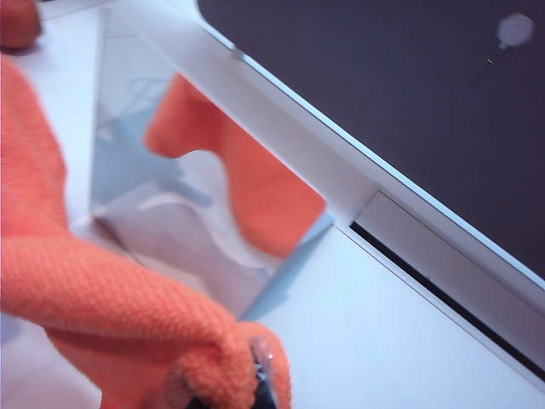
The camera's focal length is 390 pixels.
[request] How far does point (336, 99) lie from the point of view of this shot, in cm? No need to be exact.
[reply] Point (336, 99) sits about 56 cm away.
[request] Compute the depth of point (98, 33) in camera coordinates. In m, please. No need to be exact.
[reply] Roughly 0.57 m.
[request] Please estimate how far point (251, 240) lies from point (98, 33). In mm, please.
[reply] I'd say 481 mm.
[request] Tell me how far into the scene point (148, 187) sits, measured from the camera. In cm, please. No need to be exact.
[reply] Somewhere near 31 cm.
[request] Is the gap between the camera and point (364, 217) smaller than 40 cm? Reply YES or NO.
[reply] NO
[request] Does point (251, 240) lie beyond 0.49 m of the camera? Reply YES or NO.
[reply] NO
